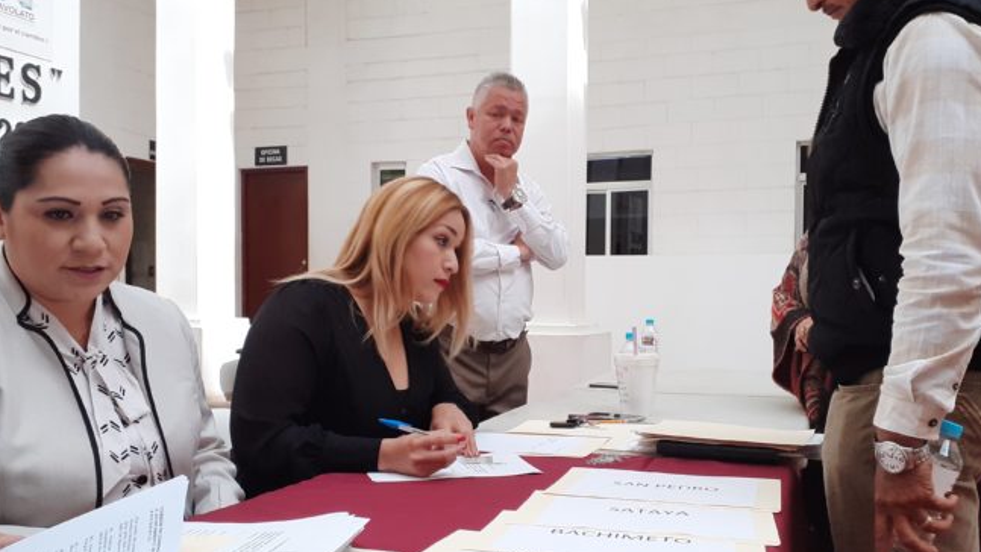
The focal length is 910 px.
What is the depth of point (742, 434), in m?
1.737
